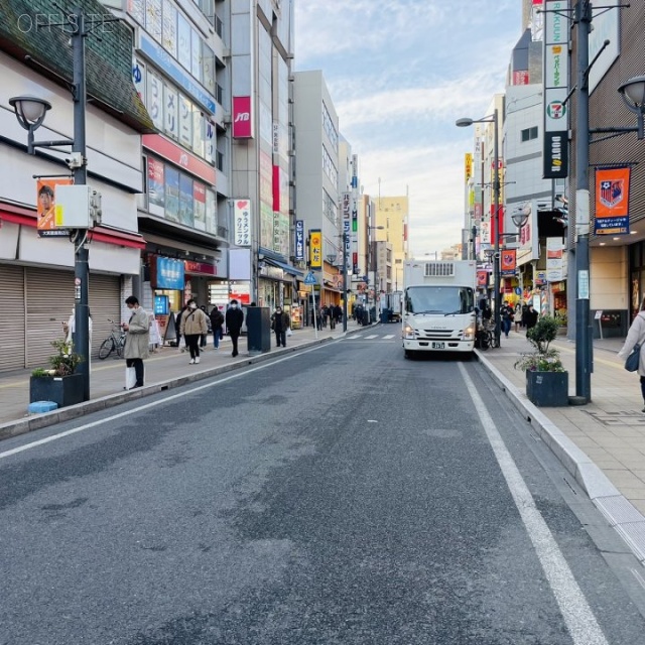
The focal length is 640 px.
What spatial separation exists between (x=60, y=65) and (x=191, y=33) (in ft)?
44.7

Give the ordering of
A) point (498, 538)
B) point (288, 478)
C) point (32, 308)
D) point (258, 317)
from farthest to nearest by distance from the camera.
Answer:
point (258, 317) > point (32, 308) > point (288, 478) > point (498, 538)

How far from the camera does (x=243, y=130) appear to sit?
34812 mm

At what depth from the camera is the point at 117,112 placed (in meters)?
19.4

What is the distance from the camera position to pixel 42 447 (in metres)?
7.30

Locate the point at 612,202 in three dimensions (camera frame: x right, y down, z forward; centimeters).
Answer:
(700, -291, 1537)

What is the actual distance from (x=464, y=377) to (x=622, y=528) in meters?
10.3

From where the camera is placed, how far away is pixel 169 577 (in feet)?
12.1

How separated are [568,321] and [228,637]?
1159 inches

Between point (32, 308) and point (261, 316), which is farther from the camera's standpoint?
point (261, 316)

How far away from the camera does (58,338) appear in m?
17.6

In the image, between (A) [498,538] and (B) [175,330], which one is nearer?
(A) [498,538]

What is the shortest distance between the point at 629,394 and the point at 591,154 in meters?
17.3

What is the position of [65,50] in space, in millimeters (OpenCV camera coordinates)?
(-6863, -7239, 16953)

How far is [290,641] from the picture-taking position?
2965 mm

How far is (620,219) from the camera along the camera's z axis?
50.0ft

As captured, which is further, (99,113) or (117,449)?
(99,113)

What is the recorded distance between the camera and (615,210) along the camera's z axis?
50.3ft

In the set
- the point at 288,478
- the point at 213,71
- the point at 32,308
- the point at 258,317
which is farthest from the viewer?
the point at 213,71

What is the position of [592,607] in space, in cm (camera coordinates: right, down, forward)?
(141, 148, 332)

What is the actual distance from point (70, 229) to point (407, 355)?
486 inches

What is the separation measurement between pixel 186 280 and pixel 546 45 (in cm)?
1890

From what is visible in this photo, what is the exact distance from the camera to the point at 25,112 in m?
9.89
